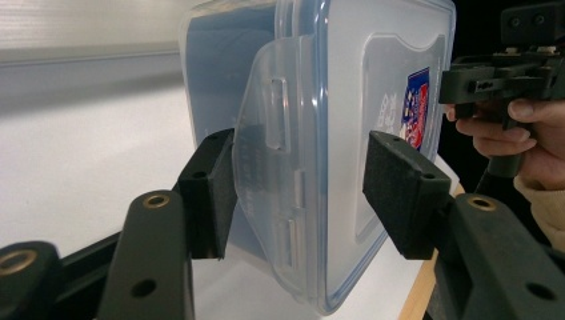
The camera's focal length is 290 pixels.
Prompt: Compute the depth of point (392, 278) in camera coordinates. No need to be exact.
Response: Somewhere near 0.26 m.

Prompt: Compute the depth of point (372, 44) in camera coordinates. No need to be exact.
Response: Somewhere near 0.13 m.

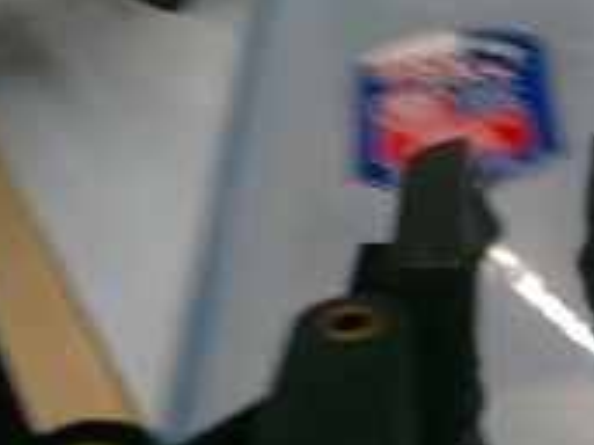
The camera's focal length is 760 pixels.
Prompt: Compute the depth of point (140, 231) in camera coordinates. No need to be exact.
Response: Somewhere near 0.30 m.

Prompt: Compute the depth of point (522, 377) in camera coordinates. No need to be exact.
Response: Somewhere near 0.22 m.

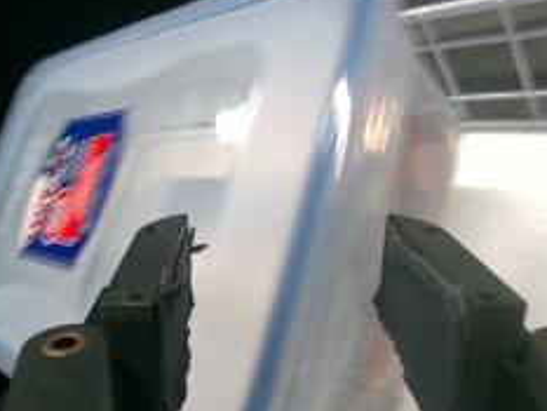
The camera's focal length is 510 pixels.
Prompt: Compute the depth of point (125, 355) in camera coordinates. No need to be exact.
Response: Somewhere near 0.06 m.

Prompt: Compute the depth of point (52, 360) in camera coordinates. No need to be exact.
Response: Somewhere near 0.05 m.

